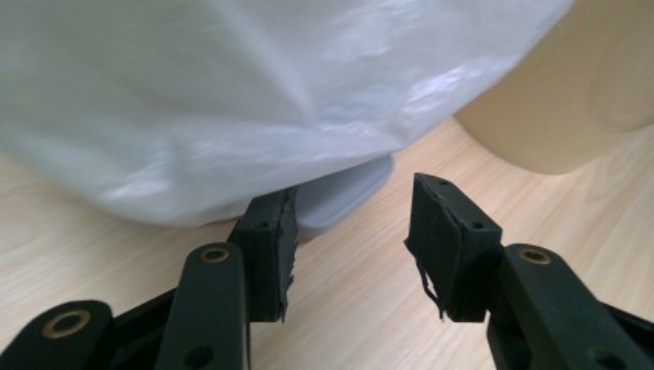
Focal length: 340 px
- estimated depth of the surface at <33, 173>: 15.8 cm
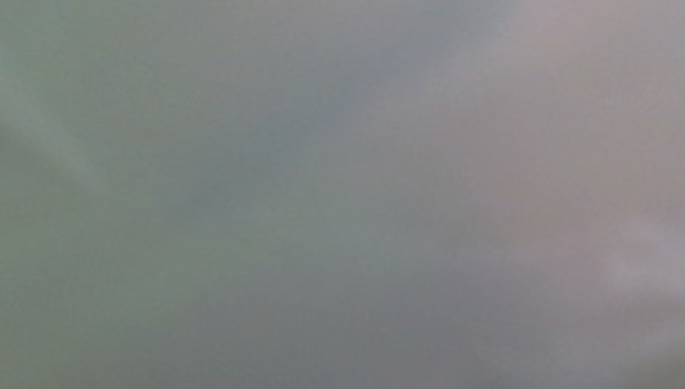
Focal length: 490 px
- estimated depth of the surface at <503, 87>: 16.9 cm
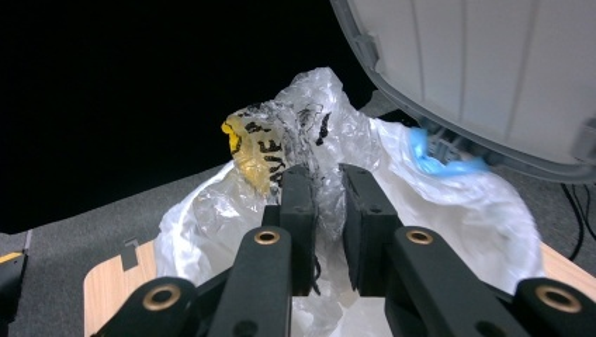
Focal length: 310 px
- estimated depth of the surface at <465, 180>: 21.2 cm
